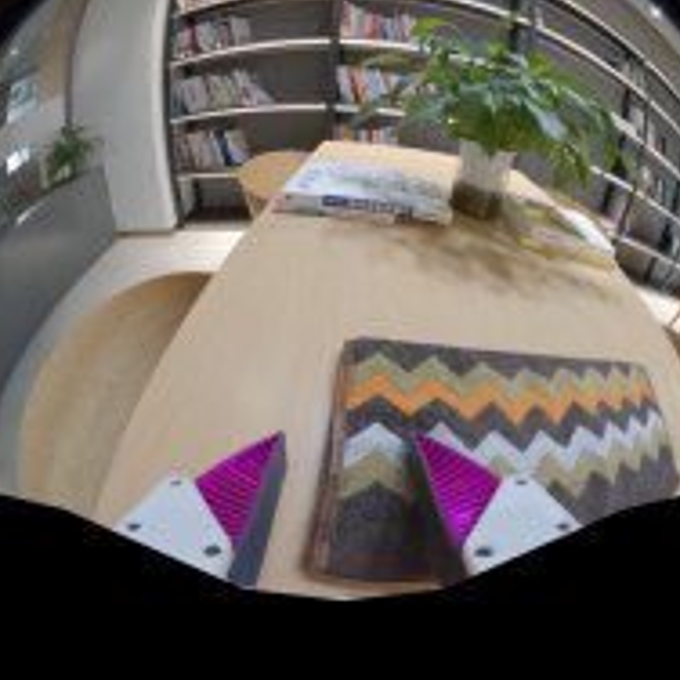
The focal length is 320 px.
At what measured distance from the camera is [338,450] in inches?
7.36

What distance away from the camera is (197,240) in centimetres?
189.0

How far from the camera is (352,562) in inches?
5.44

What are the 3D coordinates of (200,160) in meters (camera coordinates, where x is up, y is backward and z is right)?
(1.185, -1.734, -0.953)

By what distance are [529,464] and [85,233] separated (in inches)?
99.00

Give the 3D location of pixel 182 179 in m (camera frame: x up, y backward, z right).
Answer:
(1.049, -1.721, -1.062)

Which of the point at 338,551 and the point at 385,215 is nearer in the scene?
the point at 338,551

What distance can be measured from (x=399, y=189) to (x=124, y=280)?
1816 millimetres

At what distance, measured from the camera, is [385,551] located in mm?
142

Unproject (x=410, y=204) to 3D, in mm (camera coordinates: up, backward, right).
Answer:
(194, -420, 102)

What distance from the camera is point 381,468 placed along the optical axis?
180mm

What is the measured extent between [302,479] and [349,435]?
4.3 centimetres

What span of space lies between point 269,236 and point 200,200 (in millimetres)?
2238

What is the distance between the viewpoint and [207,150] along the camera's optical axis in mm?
1671

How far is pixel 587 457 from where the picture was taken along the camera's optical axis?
171mm

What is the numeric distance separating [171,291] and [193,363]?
0.188 metres

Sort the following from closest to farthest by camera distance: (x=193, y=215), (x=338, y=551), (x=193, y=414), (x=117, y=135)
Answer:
1. (x=338, y=551)
2. (x=193, y=414)
3. (x=117, y=135)
4. (x=193, y=215)

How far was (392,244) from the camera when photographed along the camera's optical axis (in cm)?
39.5

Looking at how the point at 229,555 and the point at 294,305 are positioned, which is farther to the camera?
the point at 294,305

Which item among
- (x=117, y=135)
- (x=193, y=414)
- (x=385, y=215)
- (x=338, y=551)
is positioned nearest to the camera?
(x=338, y=551)

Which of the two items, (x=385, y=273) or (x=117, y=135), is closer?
(x=385, y=273)

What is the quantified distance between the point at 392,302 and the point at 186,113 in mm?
2116

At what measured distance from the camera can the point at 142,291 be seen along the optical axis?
36.0 cm
